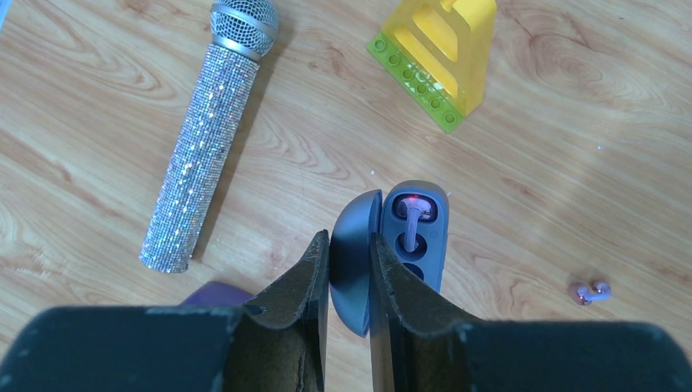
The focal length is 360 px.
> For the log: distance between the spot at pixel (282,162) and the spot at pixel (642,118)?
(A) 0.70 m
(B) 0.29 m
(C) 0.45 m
(B) 0.29 m
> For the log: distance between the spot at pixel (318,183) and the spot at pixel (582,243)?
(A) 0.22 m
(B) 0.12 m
(A) 0.22 m
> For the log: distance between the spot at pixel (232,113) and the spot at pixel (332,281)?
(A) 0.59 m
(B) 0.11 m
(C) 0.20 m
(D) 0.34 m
(C) 0.20 m
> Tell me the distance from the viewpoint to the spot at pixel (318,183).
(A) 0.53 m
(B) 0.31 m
(B) 0.31 m
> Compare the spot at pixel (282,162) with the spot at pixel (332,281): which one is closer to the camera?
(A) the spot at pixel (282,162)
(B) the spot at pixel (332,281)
(B) the spot at pixel (332,281)
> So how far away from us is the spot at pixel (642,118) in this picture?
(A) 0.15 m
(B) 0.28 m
(B) 0.28 m
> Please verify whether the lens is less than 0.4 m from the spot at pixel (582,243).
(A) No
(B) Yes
(B) Yes
